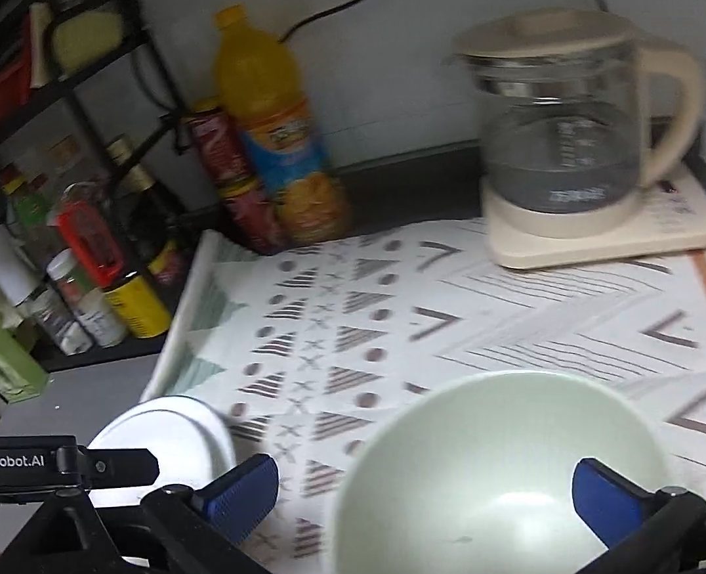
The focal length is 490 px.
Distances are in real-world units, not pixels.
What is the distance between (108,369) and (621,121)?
2.019 feet

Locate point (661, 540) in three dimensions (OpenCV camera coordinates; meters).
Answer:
(0.050, 0.041, 0.060)

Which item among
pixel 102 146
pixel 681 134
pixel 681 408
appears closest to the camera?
pixel 681 408

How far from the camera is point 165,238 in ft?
1.673

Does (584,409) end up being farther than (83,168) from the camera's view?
No

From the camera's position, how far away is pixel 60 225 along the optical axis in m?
0.436

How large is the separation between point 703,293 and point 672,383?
0.105 m

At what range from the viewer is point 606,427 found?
202mm

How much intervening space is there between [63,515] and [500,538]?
0.238 meters

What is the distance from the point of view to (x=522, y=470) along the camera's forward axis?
9.58 inches

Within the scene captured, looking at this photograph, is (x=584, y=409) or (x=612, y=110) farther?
(x=612, y=110)

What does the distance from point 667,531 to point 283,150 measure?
48.0 centimetres

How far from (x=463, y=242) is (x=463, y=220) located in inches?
1.43

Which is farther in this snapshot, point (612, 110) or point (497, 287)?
point (497, 287)

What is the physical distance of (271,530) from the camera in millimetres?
322

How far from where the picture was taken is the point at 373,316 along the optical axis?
450 millimetres

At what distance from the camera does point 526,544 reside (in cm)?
23.4

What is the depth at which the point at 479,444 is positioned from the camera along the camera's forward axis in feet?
0.805

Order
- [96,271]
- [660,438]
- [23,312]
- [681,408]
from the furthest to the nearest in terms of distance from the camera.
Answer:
[23,312] → [96,271] → [681,408] → [660,438]

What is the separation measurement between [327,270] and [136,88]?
341mm

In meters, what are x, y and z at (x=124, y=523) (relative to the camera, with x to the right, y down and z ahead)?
(-0.045, 0.043, 0.079)

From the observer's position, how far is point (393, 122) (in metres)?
0.553

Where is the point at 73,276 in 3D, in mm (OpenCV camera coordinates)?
(-341, -22, 526)
